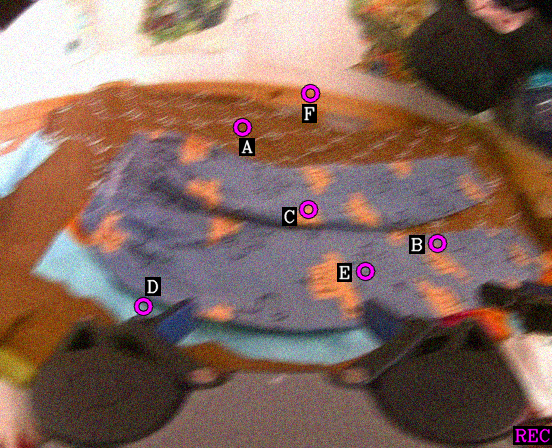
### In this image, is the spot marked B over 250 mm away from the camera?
yes

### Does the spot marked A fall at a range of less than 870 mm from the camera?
yes

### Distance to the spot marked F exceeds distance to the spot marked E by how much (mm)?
297 mm

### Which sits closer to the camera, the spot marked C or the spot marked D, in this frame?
the spot marked D

